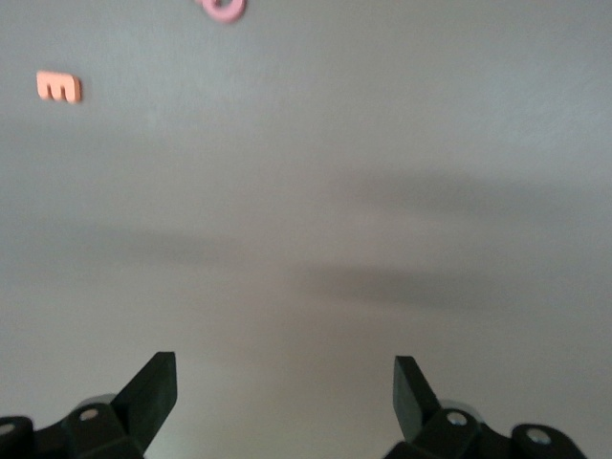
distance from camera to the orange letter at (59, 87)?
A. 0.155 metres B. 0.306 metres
B.
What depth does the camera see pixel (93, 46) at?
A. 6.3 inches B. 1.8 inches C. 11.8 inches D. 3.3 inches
C.
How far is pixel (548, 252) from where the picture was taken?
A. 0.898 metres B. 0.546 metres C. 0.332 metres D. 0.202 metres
C.
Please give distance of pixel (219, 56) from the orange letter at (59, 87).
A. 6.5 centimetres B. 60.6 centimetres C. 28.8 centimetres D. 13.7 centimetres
D.
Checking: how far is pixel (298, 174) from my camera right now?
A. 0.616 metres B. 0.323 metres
B.
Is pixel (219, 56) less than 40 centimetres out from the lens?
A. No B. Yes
B.
